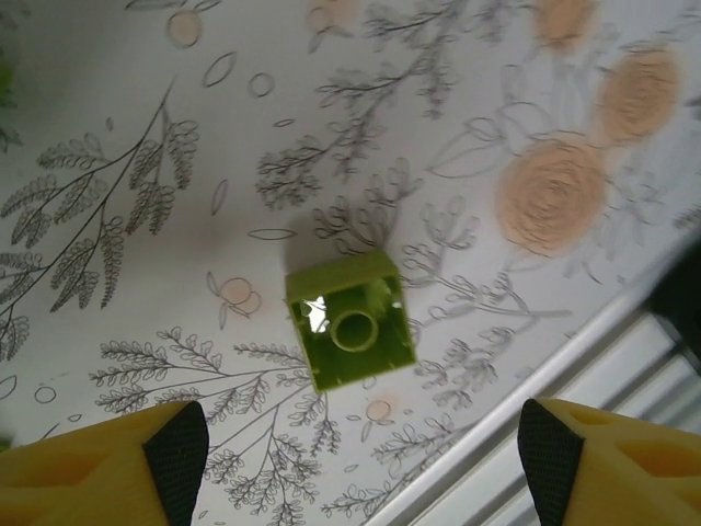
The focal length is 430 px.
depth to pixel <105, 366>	13.4 cm
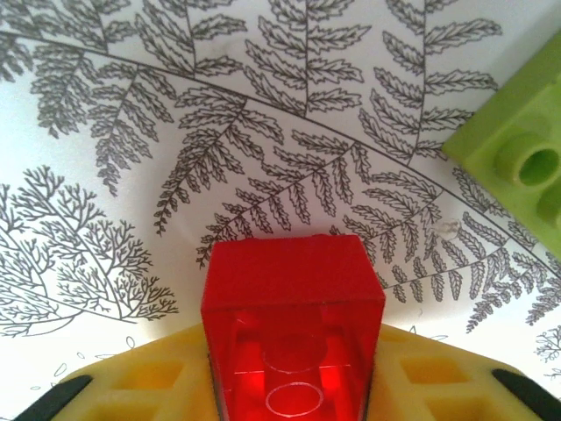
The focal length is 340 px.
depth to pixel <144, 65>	5.9 cm
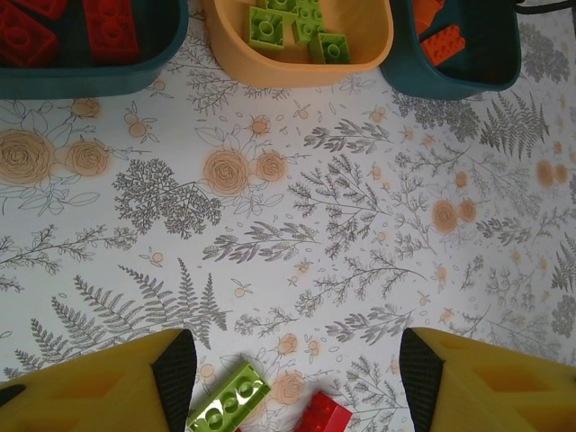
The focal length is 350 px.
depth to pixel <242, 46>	25.0 cm
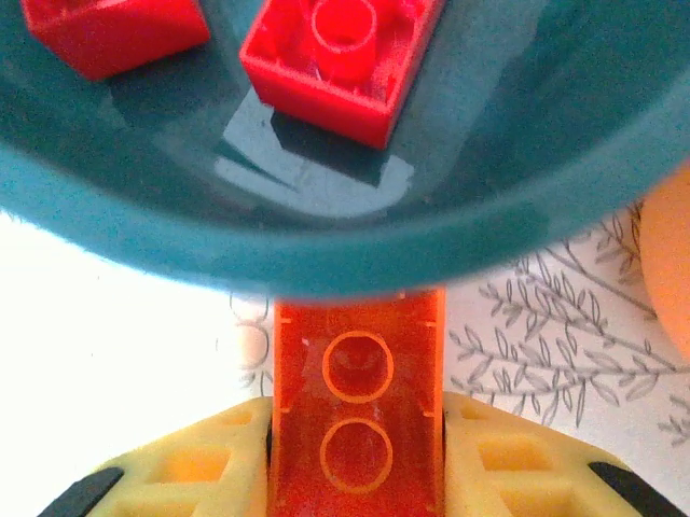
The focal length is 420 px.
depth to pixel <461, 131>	9.7 cm
